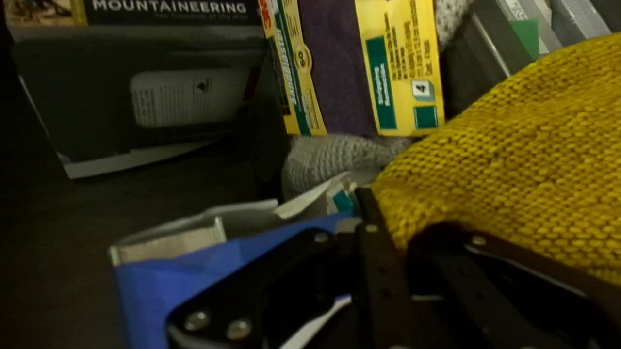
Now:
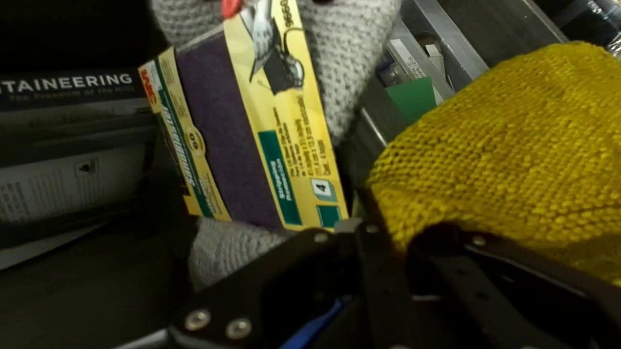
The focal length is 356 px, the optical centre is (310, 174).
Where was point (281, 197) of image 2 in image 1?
[380, 103]
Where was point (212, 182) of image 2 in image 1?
[314, 98]
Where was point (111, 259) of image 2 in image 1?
[208, 176]
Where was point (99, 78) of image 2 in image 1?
[220, 5]
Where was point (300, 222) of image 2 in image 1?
[394, 126]
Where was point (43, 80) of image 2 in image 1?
[178, 3]
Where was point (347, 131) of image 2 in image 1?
[452, 36]
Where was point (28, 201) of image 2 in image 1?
[157, 109]
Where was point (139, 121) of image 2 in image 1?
[252, 44]
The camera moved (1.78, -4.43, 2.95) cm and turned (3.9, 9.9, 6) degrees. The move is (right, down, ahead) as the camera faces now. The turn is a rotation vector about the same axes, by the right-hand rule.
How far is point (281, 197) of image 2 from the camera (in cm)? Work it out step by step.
Same point in image 1: (380, 103)
Lens distortion: small
With the camera's turn undone = (380, 103) rotated by (-3.9, -9.9, -6) degrees = (311, 125)
Shift in y = 125 - 197 = -72 px
Pixels from centre = 125 - 174 = -49 px
Depth = (focal length · move down - pixels from centre · move ahead) / shift = (356 · (-4.43) - (-49) · 2.95) / (-72) = (-1577.08 - (-144.55)) / (-72) = -1432.53 / (-72) = 19.9 cm
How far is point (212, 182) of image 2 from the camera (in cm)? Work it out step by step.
Same point in image 1: (314, 98)
Lens distortion: small
With the camera's turn undone = (314, 98) rotated by (-3.9, -9.9, -6) degrees = (246, 125)
Shift in y = 125 - 182 = -57 px
Pixels from centre = 125 - 174 = -49 px
Depth = (focal length · move down - pixels from centre · move ahead) / shift = (356 · (-4.43) - (-49) · 2.95) / (-57) = (-1577.08 - (-144.55)) / (-57) = -1432.53 / (-57) = 25.1 cm
